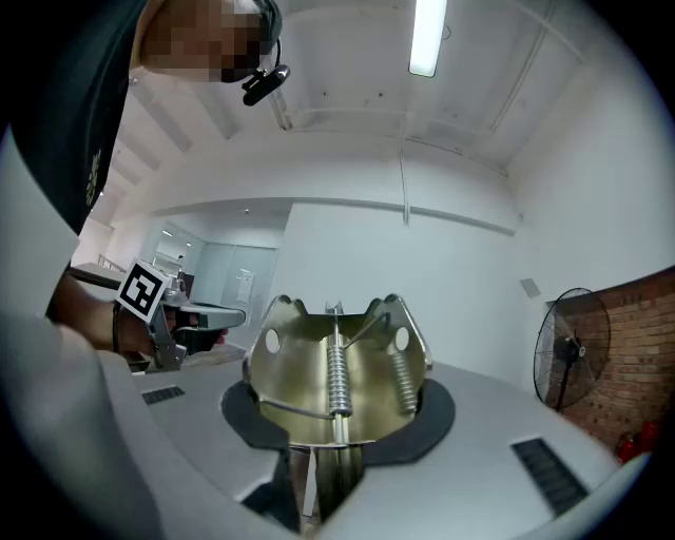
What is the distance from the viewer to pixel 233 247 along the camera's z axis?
346.3 cm

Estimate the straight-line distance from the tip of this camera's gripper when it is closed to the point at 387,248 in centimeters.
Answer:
118.6

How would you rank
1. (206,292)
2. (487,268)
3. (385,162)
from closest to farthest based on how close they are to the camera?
1. (487,268)
2. (385,162)
3. (206,292)

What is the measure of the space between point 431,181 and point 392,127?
0.875 m

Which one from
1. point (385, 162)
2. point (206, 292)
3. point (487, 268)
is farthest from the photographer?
point (206, 292)

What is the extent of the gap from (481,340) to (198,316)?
158.3 cm

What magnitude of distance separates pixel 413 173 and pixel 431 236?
0.681 metres

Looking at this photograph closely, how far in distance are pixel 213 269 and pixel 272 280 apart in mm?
3412

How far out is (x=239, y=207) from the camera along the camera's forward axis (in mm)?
1562

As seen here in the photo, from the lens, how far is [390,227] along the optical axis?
125.7 cm

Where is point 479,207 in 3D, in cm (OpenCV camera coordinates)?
(133.5, -59.1, 117.7)

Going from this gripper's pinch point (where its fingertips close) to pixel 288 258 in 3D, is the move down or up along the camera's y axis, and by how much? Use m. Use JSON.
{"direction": "up", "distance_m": 0.134}

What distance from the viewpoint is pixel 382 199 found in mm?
1268

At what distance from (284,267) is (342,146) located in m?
1.465

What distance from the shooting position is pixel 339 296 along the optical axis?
113.9cm

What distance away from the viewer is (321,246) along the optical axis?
1257mm

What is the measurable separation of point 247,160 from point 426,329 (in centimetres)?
260.0

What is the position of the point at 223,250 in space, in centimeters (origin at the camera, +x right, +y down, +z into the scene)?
(-295.9, -46.7, 349.4)

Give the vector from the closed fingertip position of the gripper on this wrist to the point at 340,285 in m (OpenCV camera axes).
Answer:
(0.009, 0.068, 1.054)

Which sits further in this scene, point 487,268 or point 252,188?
point 252,188

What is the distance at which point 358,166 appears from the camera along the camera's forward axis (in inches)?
55.44

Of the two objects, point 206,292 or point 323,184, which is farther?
point 206,292

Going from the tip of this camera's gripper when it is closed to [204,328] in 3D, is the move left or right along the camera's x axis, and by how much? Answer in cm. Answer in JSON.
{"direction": "left", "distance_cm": 18.3}

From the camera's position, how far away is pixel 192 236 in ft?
10.549

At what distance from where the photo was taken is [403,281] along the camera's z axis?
1130 mm

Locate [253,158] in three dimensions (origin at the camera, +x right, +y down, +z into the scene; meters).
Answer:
(-1.072, -1.372, 1.604)
